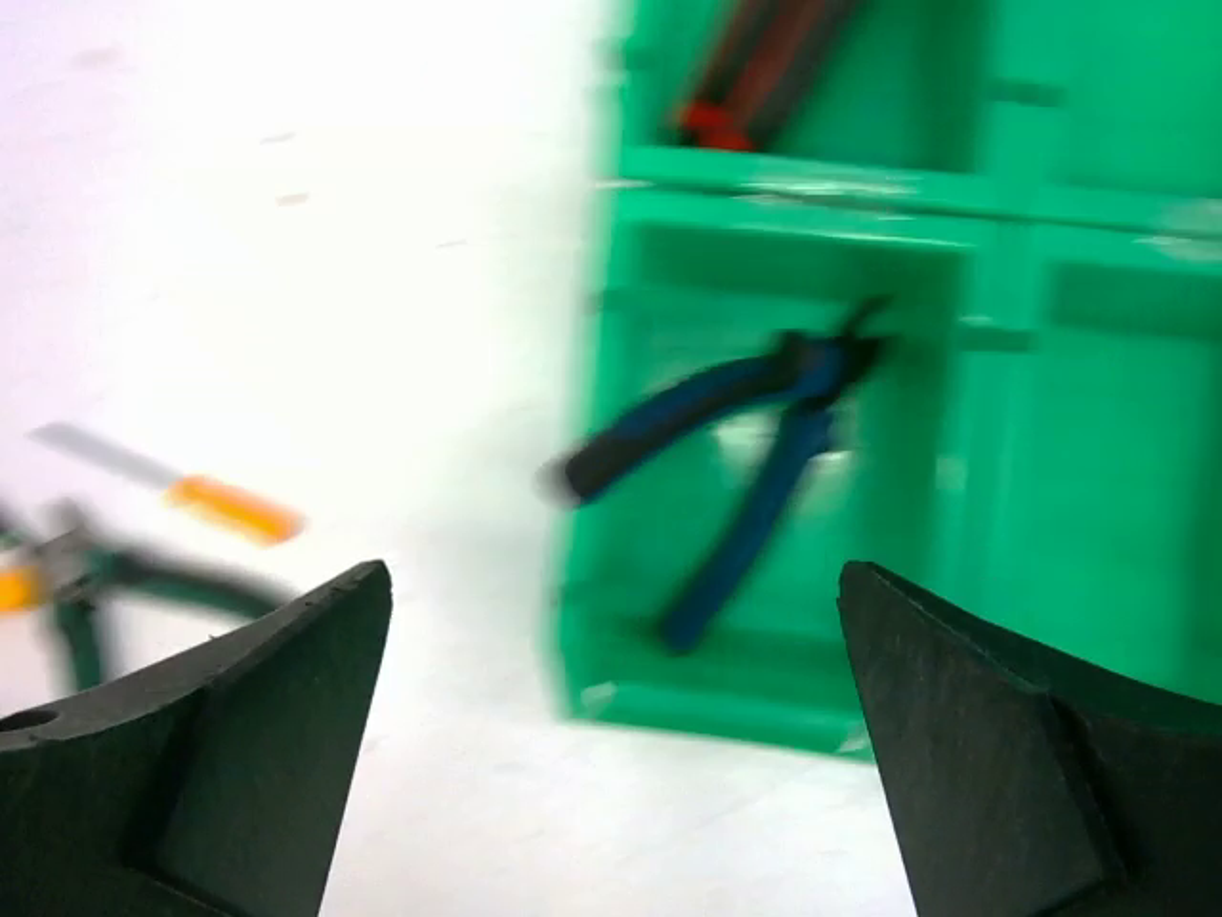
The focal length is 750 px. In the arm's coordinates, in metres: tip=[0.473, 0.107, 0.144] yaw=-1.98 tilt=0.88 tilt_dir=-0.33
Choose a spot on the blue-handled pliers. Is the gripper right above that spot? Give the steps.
Blue-handled pliers: pixel (774, 491)
Where the gripper would land: (650, 535)
Offset right in the image: about 0.047 m
Offset up in the image: about 0.017 m
Image right, in the arm's axes = (cos(yaw), sin(yaw)) = (cos(-1.98), sin(-1.98)) = (-0.398, -0.917)
Image up, in the arm's axes = (-sin(yaw), cos(yaw)) = (0.917, -0.398)
Move = offset right * image right + offset up * image up = 0.047 * (-0.398, -0.917) + 0.017 * (0.917, -0.398) = (-0.003, -0.050) m
New position = tip + move = (0.473, 0.107) + (-0.003, -0.050) = (0.470, 0.057) m
Length of the move = sqrt((-0.003)^2 + (-0.050)^2) = 0.050 m
Lined up (within 0.02 m)? 0.050 >= 0.02, so no
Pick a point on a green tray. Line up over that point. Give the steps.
Green tray: pixel (1070, 287)
Where the gripper would land: (650, 535)
Offset right in the image: about 0.139 m
Offset up in the image: about 0.082 m
Image right, in the arm's axes = (cos(yaw), sin(yaw)) = (cos(-1.98), sin(-1.98)) = (-0.398, -0.917)
Image up, in the arm's axes = (-sin(yaw), cos(yaw)) = (0.917, -0.398)
Move = offset right * image right + offset up * image up = 0.139 * (-0.398, -0.917) + 0.082 * (0.917, -0.398) = (0.020, -0.160) m
New position = tip + move = (0.473, 0.107) + (0.020, -0.160) = (0.493, -0.053) m
Length of the move = sqrt(0.020^2 + (-0.160)^2) = 0.161 m
Lined up to begin with (within 0.02 m)? 0.161 >= 0.02, so no
